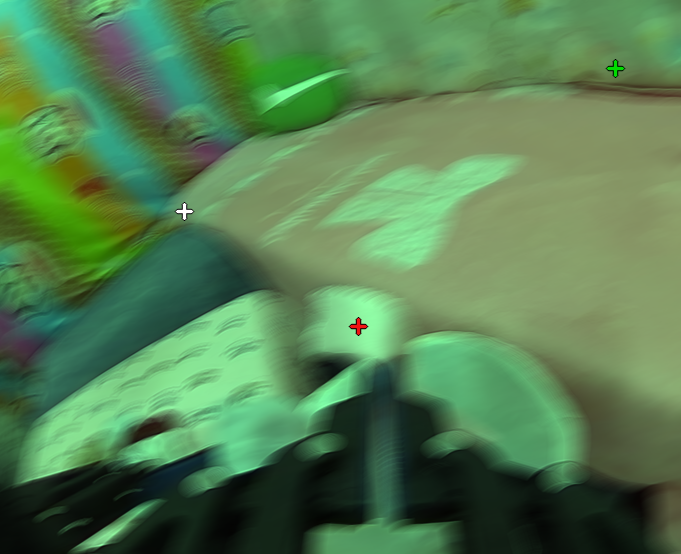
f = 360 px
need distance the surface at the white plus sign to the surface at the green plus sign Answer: around 1192 millimeters
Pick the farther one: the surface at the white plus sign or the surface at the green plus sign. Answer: the surface at the white plus sign
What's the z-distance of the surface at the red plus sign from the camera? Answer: around 132 millimeters
